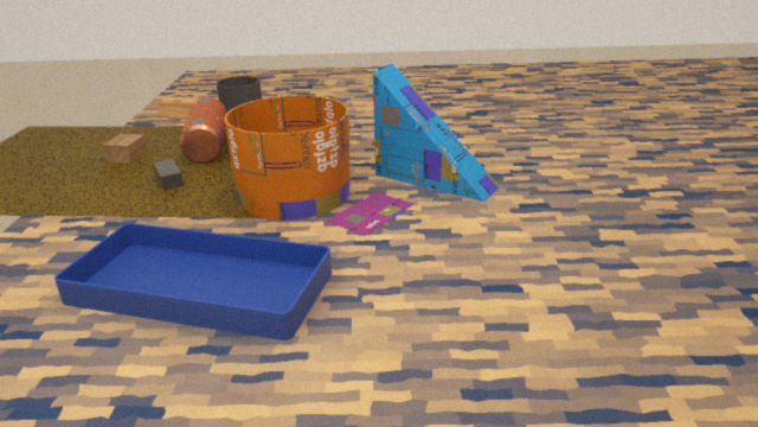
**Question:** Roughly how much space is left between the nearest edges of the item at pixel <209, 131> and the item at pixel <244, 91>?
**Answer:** Approx. 62 millimetres

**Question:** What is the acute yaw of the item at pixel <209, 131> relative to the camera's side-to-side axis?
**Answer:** Approx. 80°

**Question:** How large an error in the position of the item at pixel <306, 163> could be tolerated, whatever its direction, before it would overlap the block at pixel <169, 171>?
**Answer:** Approx. 77 millimetres

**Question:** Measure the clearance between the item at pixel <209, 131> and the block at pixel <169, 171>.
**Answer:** Approx. 21 millimetres

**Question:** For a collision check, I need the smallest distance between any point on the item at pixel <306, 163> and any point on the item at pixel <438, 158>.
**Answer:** Approx. 39 millimetres

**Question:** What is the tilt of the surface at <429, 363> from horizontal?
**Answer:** Approx. 0°

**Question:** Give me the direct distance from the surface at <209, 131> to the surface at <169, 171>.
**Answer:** Approx. 78 millimetres

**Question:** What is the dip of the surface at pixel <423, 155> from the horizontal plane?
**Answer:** Approx. 90°

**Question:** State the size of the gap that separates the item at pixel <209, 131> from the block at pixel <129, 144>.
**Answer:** Approx. 55 millimetres

